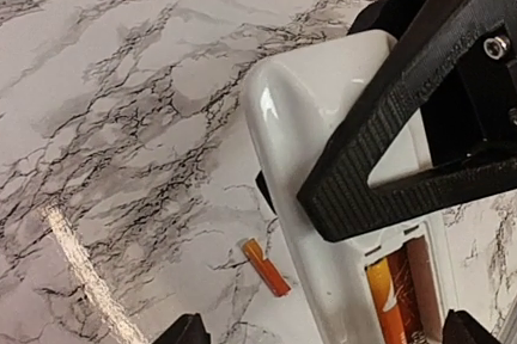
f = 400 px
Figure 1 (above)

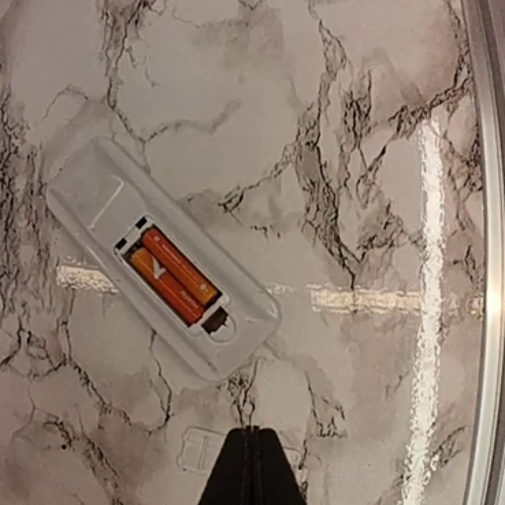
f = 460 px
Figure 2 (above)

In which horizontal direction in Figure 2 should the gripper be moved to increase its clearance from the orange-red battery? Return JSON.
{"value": "right"}
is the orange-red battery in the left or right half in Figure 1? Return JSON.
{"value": "right"}
